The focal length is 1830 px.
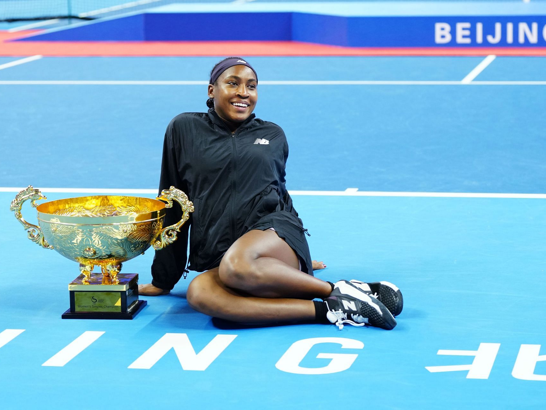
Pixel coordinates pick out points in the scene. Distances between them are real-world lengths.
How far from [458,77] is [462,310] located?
14.6 m

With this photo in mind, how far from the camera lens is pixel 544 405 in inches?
247

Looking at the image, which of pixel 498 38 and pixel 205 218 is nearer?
pixel 205 218

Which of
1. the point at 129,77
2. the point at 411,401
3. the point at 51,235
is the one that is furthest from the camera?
the point at 129,77

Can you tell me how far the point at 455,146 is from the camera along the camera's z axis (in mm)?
15918

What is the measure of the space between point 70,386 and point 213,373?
0.56 meters

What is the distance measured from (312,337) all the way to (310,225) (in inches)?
145

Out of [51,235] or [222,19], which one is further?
[222,19]

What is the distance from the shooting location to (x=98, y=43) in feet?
106

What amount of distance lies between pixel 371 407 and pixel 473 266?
336 cm

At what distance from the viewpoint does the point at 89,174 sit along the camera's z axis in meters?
14.3

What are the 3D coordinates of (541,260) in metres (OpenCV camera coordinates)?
(1.42, 0.29, 9.68)

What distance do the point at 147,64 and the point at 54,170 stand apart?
11621mm

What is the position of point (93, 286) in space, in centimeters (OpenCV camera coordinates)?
(-80, 37, 818)

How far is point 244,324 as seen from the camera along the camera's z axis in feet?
26.3

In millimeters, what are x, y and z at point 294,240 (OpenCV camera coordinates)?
(98, 160, 8281)

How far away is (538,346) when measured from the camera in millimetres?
7329

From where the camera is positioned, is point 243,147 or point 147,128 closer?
point 243,147

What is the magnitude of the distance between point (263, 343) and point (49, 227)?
114 cm

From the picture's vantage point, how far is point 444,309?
8287 mm

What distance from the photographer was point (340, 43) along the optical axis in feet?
97.3

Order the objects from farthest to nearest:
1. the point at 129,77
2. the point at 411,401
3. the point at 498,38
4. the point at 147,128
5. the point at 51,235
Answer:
the point at 498,38 → the point at 129,77 → the point at 147,128 → the point at 51,235 → the point at 411,401

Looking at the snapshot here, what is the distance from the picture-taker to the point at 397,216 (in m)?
11.6
